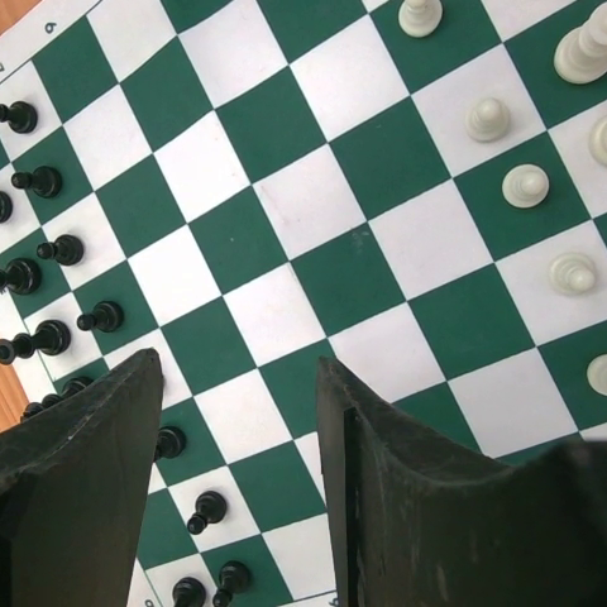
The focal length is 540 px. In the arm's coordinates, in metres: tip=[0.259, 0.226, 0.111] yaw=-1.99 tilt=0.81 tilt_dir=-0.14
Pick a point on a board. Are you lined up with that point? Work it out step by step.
Board: pixel (280, 202)
Going straight down, the gripper lands at: (306, 318)
Offset right in the image ≈ -0.012 m
Offset up in the image ≈ 0.051 m
Image right, in the arm's axes = (cos(yaw), sin(yaw)) = (cos(-1.99), sin(-1.99)) = (-0.407, -0.913)
Image up, in the arm's axes = (-sin(yaw), cos(yaw)) = (0.913, -0.407)
Move = offset right × image right + offset up × image up = -0.012 × (-0.407, -0.913) + 0.051 × (0.913, -0.407) = (0.051, -0.010) m
Goal = tip + move = (0.259, 0.226) + (0.051, -0.010) = (0.310, 0.216) m
Length of the move = √(0.051² + (-0.010)²) = 0.052 m
Lined up (within 0.02 m)? 0.052 ≥ 0.02, so no
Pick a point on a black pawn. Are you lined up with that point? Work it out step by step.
Black pawn: pixel (19, 114)
Going straight down, the gripper lands at: (306, 318)
Offset right in the image ≈ -0.143 m
Offset up in the image ≈ 0.097 m
Image right, in the arm's axes = (cos(yaw), sin(yaw)) = (cos(-1.99), sin(-1.99)) = (-0.407, -0.913)
Image up, in the arm's axes = (-sin(yaw), cos(yaw)) = (0.913, -0.407)
Move = offset right × image right + offset up × image up = -0.143 × (-0.407, -0.913) + 0.097 × (0.913, -0.407) = (0.147, 0.091) m
Goal = tip + move = (0.259, 0.226) + (0.147, 0.091) = (0.406, 0.317) m
Length of the move = √(0.147² + 0.091²) = 0.173 m
Lined up (within 0.02 m)? 0.173 ≥ 0.02, so no
